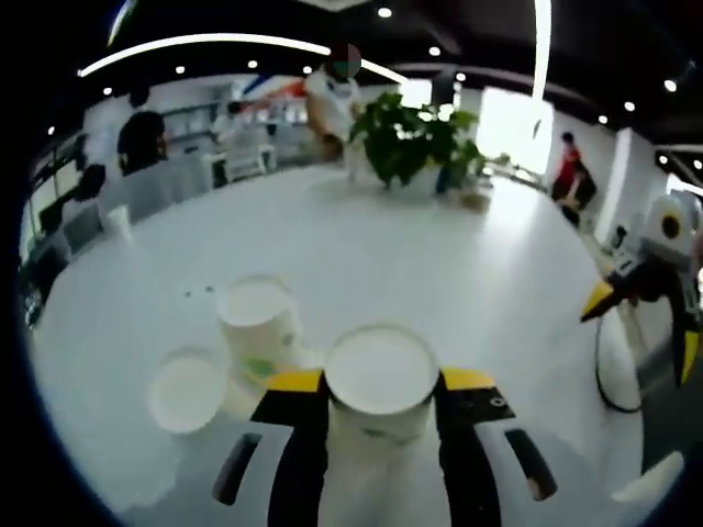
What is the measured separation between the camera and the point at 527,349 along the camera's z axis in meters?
0.213

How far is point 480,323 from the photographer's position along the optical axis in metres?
0.247

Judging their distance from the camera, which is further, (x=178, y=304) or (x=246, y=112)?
(x=246, y=112)

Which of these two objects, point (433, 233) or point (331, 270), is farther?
point (433, 233)

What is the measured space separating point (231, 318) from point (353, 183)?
0.629 metres

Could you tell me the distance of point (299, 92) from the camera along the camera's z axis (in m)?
3.598

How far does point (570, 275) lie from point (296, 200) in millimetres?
675

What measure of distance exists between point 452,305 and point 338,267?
0.158 meters

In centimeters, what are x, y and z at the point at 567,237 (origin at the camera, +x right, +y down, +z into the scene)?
(63.1, -10.8, 57.6)

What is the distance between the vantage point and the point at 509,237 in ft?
1.587

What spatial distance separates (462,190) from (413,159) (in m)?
0.190

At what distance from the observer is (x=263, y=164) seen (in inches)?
87.40

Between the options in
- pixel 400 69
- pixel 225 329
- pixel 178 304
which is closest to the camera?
pixel 225 329

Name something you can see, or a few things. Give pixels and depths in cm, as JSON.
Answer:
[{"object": "white round table", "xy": [439, 254], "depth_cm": 37.6}]

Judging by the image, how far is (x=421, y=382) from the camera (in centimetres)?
9.5

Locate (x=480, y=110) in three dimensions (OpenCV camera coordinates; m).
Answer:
(2.111, -3.235, 3.569)

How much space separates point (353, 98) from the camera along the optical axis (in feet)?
3.482

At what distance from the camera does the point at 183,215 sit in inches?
18.51
